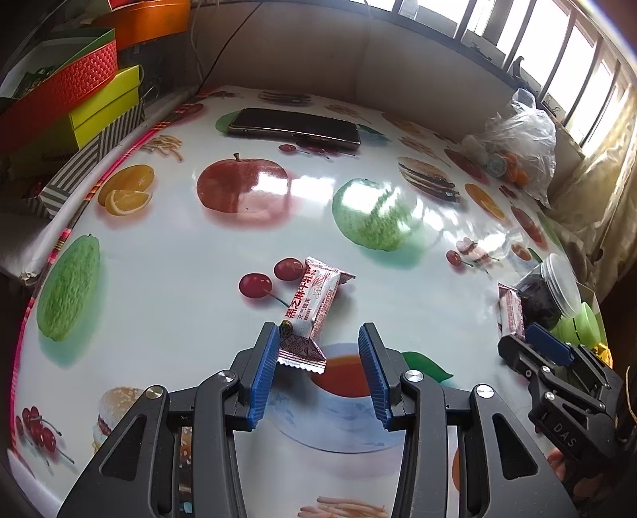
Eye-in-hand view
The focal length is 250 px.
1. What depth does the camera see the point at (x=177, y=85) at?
Roughly 0.336m from the viewpoint.
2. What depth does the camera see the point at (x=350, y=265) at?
Roughly 0.174m from the viewpoint.
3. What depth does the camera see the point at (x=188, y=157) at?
Roughly 0.209m from the viewpoint.
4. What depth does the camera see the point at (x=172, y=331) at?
Roughly 0.123m from the viewpoint.
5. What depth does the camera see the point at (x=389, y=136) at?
Roughly 0.326m from the viewpoint.
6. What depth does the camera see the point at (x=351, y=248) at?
Roughly 0.183m from the viewpoint.
